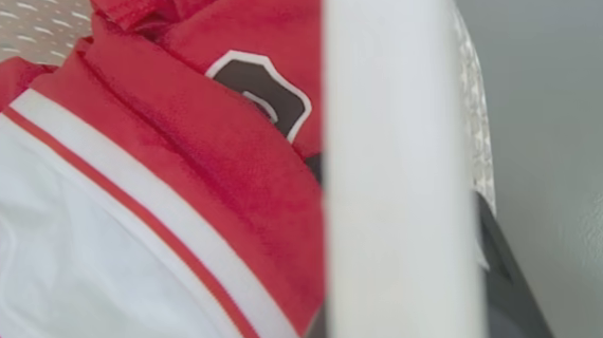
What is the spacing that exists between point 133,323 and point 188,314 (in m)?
0.02

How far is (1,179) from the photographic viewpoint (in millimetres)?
196

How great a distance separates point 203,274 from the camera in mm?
155

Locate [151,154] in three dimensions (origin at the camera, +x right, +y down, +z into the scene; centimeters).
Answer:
(-4.5, -0.4, 17.2)

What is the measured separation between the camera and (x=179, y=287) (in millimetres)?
162

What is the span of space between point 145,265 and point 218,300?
0.03 m

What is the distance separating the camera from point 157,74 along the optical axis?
0.598 ft

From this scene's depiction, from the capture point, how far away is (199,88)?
0.583ft

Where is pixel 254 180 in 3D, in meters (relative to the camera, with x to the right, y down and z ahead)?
(-0.014, 0.004, 0.166)

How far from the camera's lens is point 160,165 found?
0.17 metres

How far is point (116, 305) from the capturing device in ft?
0.57

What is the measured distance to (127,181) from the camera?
6.66 inches

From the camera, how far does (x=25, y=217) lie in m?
0.19

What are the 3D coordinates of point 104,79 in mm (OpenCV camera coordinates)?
(-65, -30, 189)
